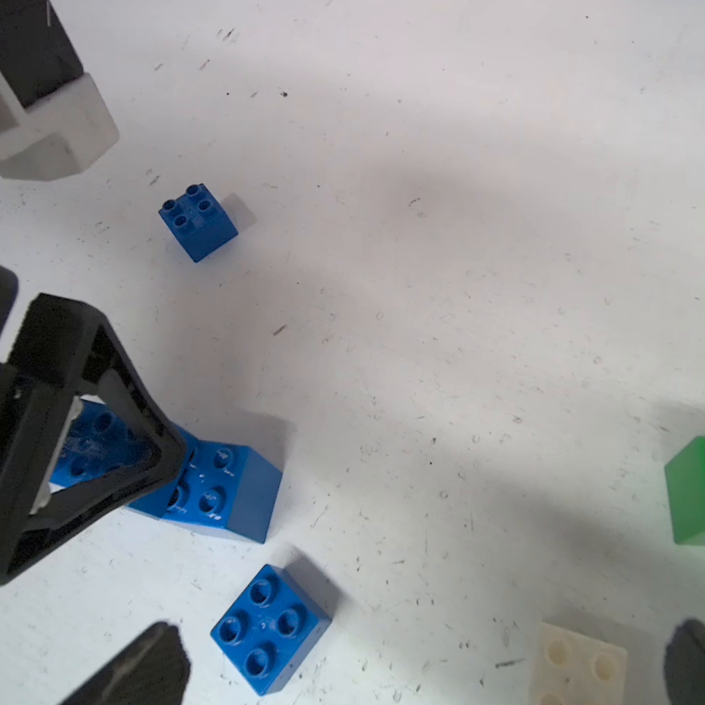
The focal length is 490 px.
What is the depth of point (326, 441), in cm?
24.3
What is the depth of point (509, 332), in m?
0.26
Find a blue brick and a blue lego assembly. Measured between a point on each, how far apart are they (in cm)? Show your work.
Blue brick: at (222, 497), depth ≈ 19.6 cm
Blue lego assembly: at (271, 628), depth ≈ 19.1 cm
Offset in the image plane ≈ 5.1 cm
Depth offset = 19.6 − 19.1 = 0.5 cm
Distance = √(offset in the image plane² + depth offset²) = √(5.1² + 0.5²) = 5.1 cm
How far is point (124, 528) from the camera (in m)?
0.23
